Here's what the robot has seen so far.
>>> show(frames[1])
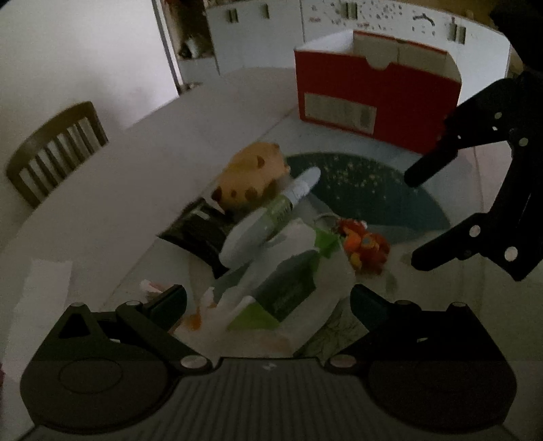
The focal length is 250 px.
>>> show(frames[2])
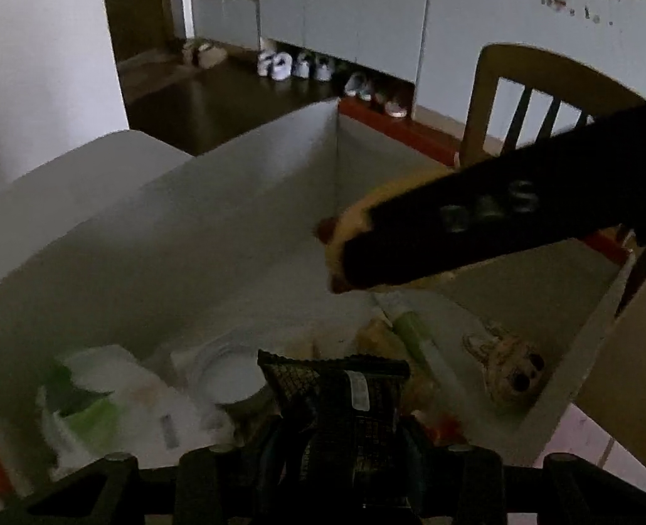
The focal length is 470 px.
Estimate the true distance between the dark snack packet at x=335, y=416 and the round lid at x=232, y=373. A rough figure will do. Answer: 8 centimetres
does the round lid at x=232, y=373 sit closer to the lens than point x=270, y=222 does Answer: yes
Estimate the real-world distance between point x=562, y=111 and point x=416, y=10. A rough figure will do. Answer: It's about 71 centimetres.
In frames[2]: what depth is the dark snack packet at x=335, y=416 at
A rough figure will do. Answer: The depth is 13 centimetres.
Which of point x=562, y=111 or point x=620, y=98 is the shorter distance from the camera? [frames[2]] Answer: Point x=620, y=98 is nearer.
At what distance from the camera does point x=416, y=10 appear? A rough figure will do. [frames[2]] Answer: Somewhere near 168 centimetres.
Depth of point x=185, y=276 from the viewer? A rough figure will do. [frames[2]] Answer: Point x=185, y=276 sits about 27 centimetres away.
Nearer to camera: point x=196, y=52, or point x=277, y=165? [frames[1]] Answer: Point x=277, y=165 is nearer.
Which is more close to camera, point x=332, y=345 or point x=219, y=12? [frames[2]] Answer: It looks like point x=332, y=345 is nearer.
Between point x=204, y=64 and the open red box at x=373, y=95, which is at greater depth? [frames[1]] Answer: I'd go with point x=204, y=64.
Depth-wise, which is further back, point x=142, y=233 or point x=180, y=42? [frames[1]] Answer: point x=180, y=42
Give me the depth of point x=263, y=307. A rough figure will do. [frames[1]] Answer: 12 centimetres or so.
